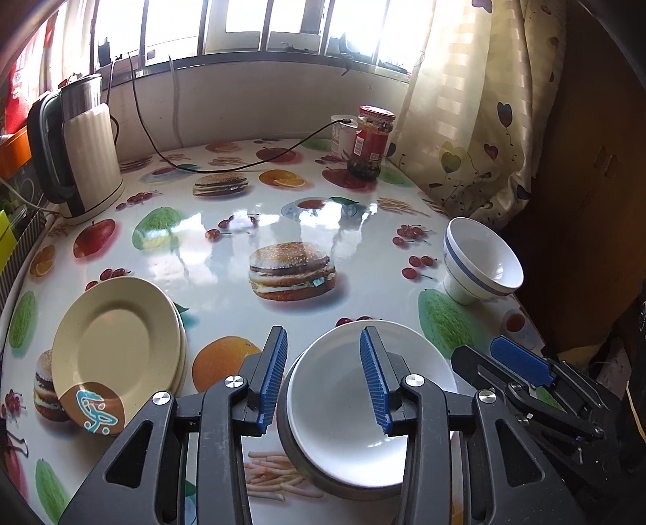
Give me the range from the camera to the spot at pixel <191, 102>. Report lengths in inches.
15.9 in
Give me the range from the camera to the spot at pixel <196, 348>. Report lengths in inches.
7.5 in
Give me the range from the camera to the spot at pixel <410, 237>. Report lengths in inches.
13.5 in
